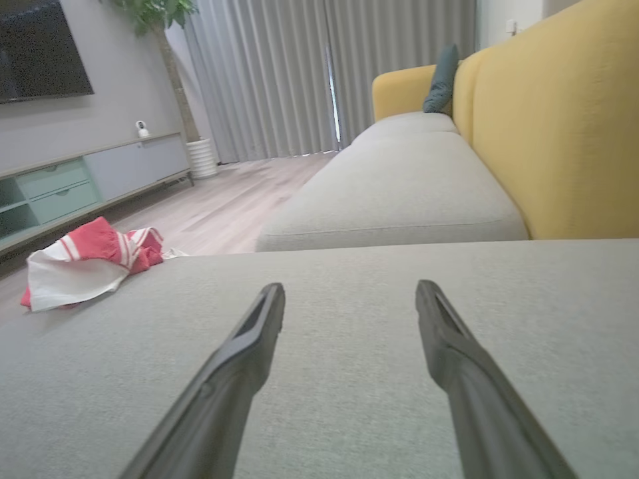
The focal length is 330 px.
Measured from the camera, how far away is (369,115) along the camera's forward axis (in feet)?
11.939

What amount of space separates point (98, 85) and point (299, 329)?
3.336 m

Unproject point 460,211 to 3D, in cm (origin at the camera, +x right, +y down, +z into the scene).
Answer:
(26.6, -5.3, 60.3)

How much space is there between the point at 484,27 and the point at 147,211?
3.078 m

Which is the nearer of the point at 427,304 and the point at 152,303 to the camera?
the point at 427,304

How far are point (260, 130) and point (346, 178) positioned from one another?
11.249 ft

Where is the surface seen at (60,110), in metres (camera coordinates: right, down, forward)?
(-1.871, -0.936, 2.538)

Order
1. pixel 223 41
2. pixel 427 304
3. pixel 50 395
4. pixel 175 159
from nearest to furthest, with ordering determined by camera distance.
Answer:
pixel 427 304 < pixel 50 395 < pixel 175 159 < pixel 223 41

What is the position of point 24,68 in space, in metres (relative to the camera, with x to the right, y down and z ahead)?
(-1.894, -1.103, 2.248)

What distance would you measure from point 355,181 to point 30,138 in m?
2.576

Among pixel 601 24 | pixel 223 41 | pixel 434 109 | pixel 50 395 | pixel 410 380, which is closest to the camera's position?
pixel 410 380

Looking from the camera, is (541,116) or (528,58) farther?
(528,58)

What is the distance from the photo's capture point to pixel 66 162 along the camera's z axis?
216.6cm

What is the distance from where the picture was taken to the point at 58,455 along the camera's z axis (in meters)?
0.233

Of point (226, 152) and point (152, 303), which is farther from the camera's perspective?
point (226, 152)

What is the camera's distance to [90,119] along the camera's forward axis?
2.750 meters

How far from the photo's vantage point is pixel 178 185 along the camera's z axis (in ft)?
11.315

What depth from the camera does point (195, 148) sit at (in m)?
3.416

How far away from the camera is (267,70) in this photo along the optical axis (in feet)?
12.295

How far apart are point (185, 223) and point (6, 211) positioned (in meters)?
0.946

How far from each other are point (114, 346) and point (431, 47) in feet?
12.240

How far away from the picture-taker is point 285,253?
0.499 meters

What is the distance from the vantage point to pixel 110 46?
2942 millimetres
